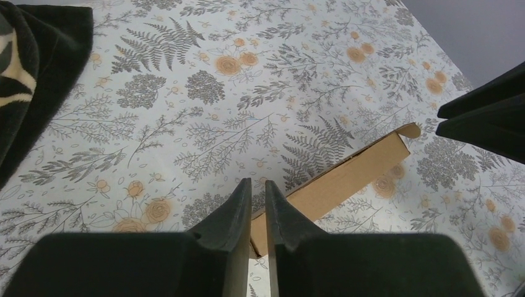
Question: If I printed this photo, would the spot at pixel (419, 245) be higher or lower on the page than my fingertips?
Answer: The spot at pixel (419, 245) is lower in the photo.

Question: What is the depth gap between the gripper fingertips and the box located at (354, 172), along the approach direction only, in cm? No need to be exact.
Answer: Estimated 7 cm.

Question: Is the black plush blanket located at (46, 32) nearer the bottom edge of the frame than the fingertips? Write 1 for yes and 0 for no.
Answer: 0.

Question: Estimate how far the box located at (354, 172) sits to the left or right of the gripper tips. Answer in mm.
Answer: From here, 88 mm right.

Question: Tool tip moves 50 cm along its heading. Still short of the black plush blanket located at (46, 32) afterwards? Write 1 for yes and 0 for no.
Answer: 0

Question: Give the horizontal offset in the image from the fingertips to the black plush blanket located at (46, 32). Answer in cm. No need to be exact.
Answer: For the black plush blanket located at (46, 32): 29 cm left.

